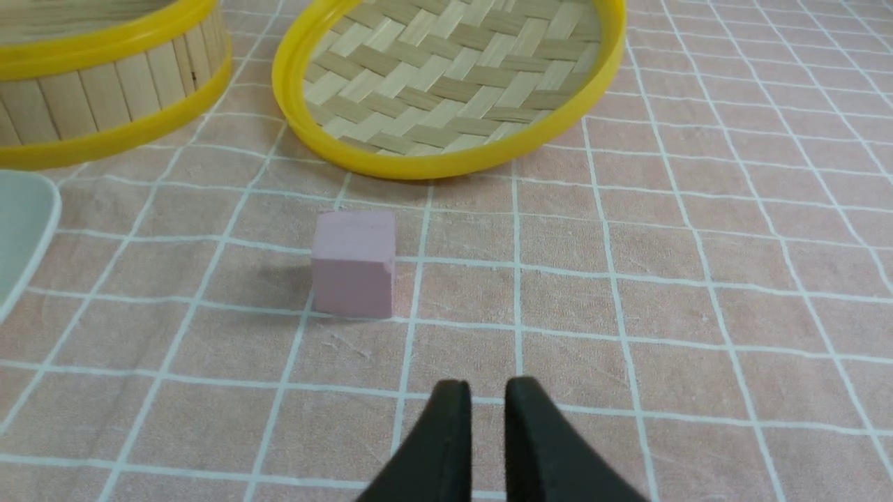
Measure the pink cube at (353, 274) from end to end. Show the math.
Real size: about 4.7 cm
Opposite edges: (353, 211), (353, 316)
Size in the image = 316 - 211 = 105 px
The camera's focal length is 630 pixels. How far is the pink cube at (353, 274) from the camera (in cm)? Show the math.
Distance = focal length * real size / size in the image = 630 * 4.7 / 105 = 28.2 cm
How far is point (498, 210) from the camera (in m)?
0.352
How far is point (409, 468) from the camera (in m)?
0.083
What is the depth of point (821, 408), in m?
0.265
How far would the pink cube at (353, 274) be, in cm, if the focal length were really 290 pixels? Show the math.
Distance = focal length * real size / size in the image = 290 * 4.7 / 105 = 13.0 cm
